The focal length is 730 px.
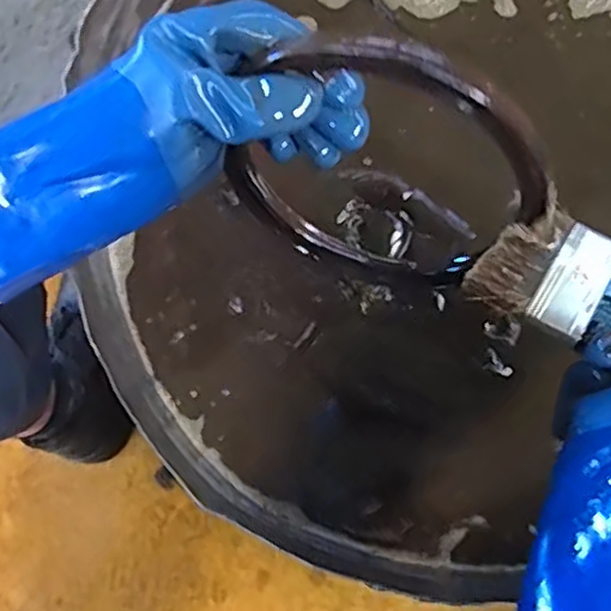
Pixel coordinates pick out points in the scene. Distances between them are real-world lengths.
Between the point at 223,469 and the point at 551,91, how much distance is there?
1.171 feet

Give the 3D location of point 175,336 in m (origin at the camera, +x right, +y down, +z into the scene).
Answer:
(-0.088, 0.020, 0.507)

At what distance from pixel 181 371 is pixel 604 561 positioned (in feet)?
0.980

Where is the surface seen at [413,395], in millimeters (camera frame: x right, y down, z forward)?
(78, 63, 512)

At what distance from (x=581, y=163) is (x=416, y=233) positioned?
0.137 m

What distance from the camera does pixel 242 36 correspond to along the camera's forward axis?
0.345 metres

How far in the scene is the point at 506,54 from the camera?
530 mm

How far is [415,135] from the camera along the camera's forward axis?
52.6cm

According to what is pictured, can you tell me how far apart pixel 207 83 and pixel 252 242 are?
0.588 feet

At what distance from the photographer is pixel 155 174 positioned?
0.357 metres

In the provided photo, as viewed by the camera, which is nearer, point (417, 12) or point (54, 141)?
point (54, 141)

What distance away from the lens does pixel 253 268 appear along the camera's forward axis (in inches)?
19.98

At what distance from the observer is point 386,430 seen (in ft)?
1.686

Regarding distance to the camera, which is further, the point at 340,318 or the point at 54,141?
the point at 340,318

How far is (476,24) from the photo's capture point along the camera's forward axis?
1.750 feet

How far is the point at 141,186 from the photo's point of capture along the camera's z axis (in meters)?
0.359

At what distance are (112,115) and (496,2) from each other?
33.4 centimetres

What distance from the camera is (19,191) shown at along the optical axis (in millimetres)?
339

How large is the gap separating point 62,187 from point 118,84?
0.055 meters

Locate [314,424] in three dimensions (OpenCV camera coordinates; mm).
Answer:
(8, 82, 509)
